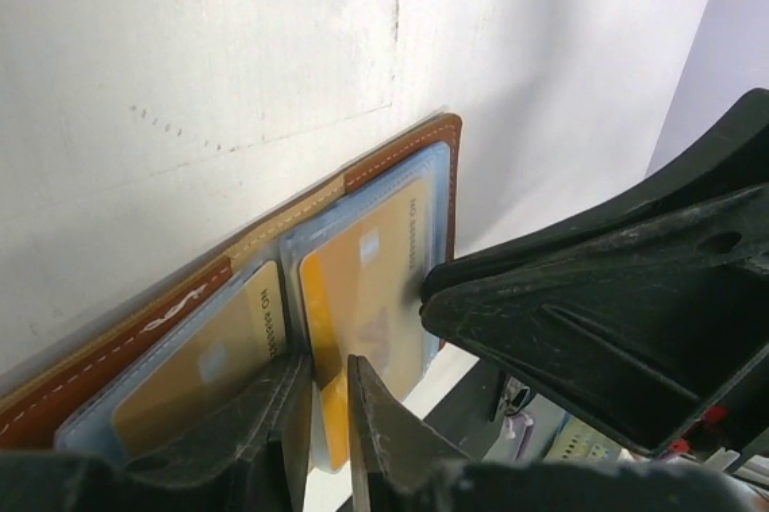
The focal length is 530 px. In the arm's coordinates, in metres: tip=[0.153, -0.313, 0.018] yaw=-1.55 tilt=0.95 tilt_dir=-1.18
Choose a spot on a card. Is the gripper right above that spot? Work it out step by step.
Card: at (361, 277)
Where the gripper would land: (321, 357)
Offset right in the image ≈ 0.018 m
Offset up in the image ≈ 0.017 m
Image right, in the arm's axes = (cos(yaw), sin(yaw)) = (cos(-1.55), sin(-1.55)) = (0.021, -1.000)
Image up, in the arm's axes = (-sin(yaw), cos(yaw)) = (1.000, 0.021)
Move = offset right × image right + offset up × image up = 0.018 × (0.021, -1.000) + 0.017 × (1.000, 0.021) = (0.017, -0.018) m
Target = tip + move = (0.153, -0.313) + (0.017, -0.018) = (0.170, -0.331) m
Length of the move = √(0.017² + (-0.018)²) = 0.025 m
Lined up (within 0.02 m)? 0.025 ≥ 0.02, so no
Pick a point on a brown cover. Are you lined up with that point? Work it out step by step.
Brown cover: at (26, 418)
Where the gripper would land: (321, 357)
Offset right in the image ≈ -0.071 m
Offset up in the image ≈ 0.029 m (measured parallel to the ground, though from here the point appears below the landing spot)
Image right, in the arm's axes = (cos(yaw), sin(yaw)) = (cos(-1.55), sin(-1.55)) = (0.021, -1.000)
Image up, in the arm's axes = (-sin(yaw), cos(yaw)) = (1.000, 0.021)
Move = offset right × image right + offset up × image up = -0.071 × (0.021, -1.000) + 0.029 × (1.000, 0.021) = (0.028, 0.072) m
Target = tip + move = (0.153, -0.313) + (0.028, 0.072) = (0.181, -0.241) m
Length of the move = √(0.028² + 0.072²) = 0.077 m
Lined up (within 0.02 m)? 0.077 ≥ 0.02, so no
